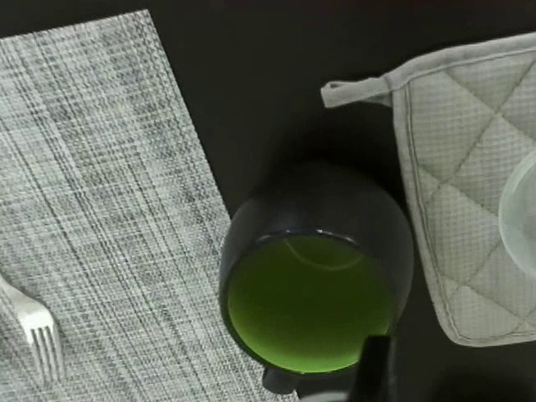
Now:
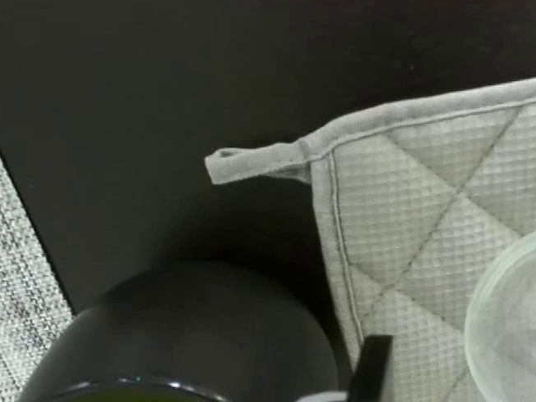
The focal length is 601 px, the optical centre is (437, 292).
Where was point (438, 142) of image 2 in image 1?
[482, 77]
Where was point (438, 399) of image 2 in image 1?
[477, 265]
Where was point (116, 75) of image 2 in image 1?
[260, 29]
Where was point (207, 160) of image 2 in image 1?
[322, 90]
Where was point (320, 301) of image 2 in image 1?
[397, 190]
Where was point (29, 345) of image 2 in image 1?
[194, 222]
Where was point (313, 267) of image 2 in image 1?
[391, 167]
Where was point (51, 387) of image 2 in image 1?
[258, 235]
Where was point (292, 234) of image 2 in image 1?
[377, 143]
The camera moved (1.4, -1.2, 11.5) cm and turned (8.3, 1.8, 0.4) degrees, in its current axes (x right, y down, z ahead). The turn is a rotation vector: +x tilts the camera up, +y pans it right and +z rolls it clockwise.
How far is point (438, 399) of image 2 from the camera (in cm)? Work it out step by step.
Same point in image 1: (477, 265)
Lens distortion: small
With the camera's turn undone = (477, 265) rotated by (-8.3, -1.8, -0.4) degrees = (458, 352)
Parallax in y = 352 − 399 = -47 px
Pixels from centre = 352 − 292 = 60 px
Depth = (focal length × move down − pixels from centre × move ahead) / parallax = (601 × (-1.2) − 60 × 11.5) / (-47) = (-721.2 − 690) / (-47) = -1411.2 / (-47) = 30.0 cm
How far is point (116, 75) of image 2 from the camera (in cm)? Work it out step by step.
Same point in image 1: (260, 29)
Lens distortion: small
With the camera's turn undone = (260, 29) rotated by (-8.3, -1.8, -0.4) degrees = (247, 126)
Parallax in x = 247 − 116 = 131 px
Pixels from centre = 247 − 437 = -190 px
Depth = (focal length × move right − pixels from centre × move ahead) / parallax = (601 × 1.4 − (-190) × 11.5) / 131 = (841.4 − (-2185)) / 131 = 3026.4 / 131 = 23.1 cm
